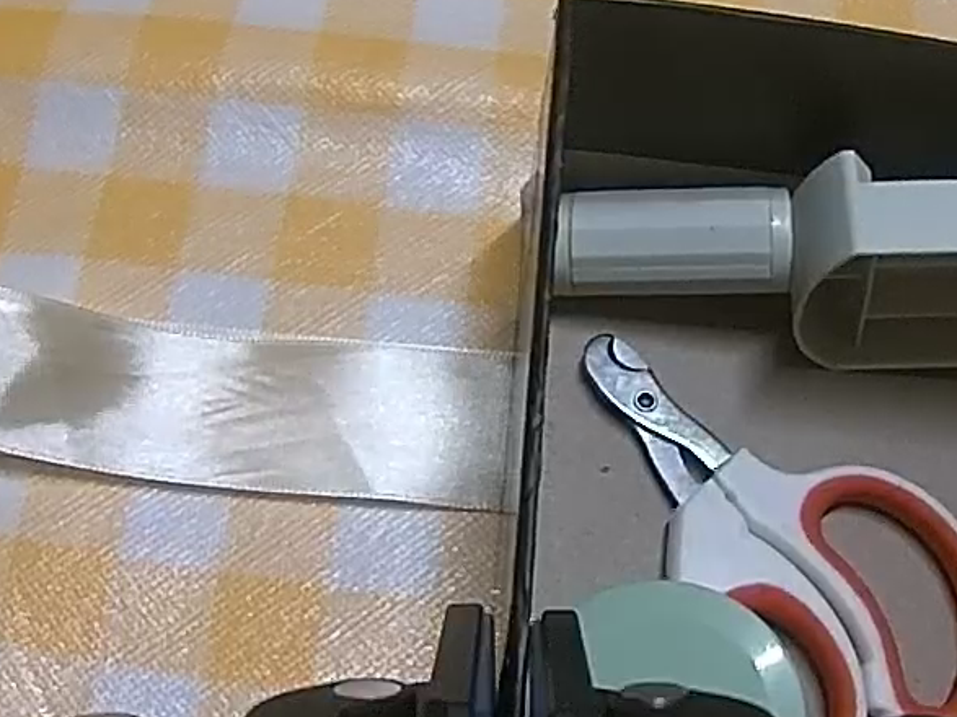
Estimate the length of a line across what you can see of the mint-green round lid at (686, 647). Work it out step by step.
Physical size ≈ 3.8 cm
Edges: (577, 615), (801, 681)
Size in the image = √((801 − 577)² + (681 − 615)²) = 234 px
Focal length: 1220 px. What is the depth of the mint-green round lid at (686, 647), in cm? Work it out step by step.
Distance = focal length × physical size ÷ size in the image = 1220 × 3.8 ÷ 234 = 19.8 cm
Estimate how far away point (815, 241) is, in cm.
20.7
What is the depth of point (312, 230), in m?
0.240
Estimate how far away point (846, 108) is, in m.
0.204
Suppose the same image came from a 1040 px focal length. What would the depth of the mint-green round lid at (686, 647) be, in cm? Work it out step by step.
Distance = focal length × physical size ÷ size in the image = 1040 × 3.8 ÷ 234 = 16.9 cm
